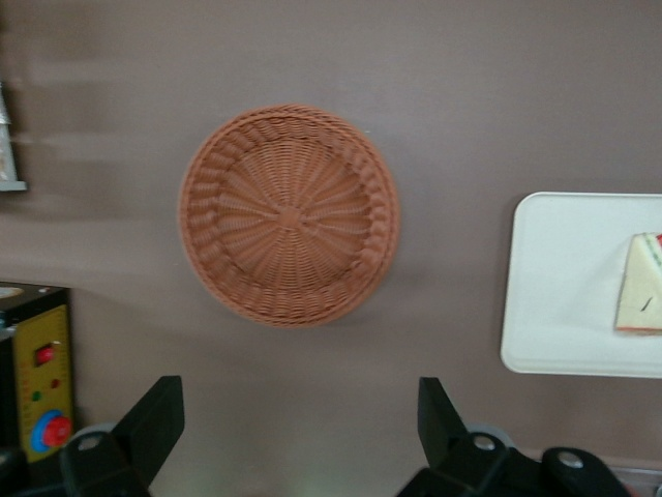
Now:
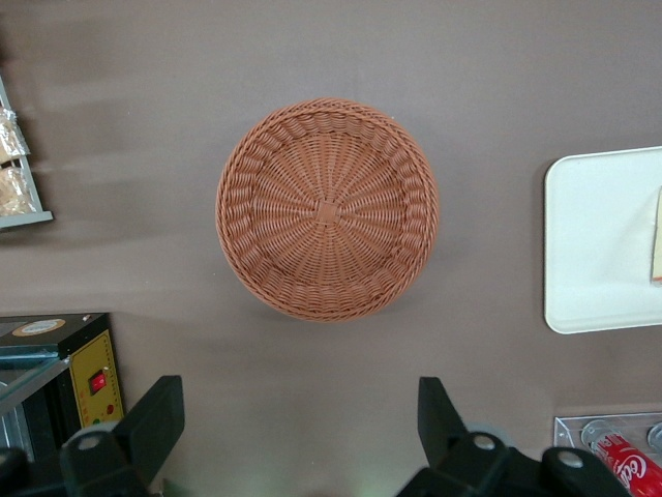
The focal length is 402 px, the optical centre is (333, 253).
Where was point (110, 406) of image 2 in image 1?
[55, 380]
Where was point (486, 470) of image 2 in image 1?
on the gripper
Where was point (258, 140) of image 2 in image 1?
[227, 137]
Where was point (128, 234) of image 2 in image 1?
[97, 214]
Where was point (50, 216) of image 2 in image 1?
[24, 187]
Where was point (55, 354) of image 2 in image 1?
[1, 321]
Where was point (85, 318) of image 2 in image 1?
[42, 290]
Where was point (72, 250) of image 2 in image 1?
[42, 222]
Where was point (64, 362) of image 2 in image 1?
[8, 331]
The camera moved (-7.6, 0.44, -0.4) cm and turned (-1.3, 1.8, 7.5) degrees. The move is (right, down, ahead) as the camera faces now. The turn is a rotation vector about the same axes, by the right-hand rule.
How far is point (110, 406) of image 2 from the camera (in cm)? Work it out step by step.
Match in image 1: (55, 380)
Lens distortion: small
Without the rotation = (55, 380) rotated by (1.3, -1.8, -7.5) degrees = (57, 409)
Disparity in x = 57 − 110 = -53 px
Pixels from centre = 57 − 333 = -276 px
Depth = (focal length × move right − pixels from centre × move ahead) / disparity = (402 × (-7.6) − (-276) × (-0.4)) / (-53) = (-3055.2 − 110.4) / (-53) = -3165.6 / (-53) = 59.7 cm
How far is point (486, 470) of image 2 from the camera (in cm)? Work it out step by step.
Match in image 1: it moves with the camera, so can't triangulate
Depth ≈ 9.2 cm
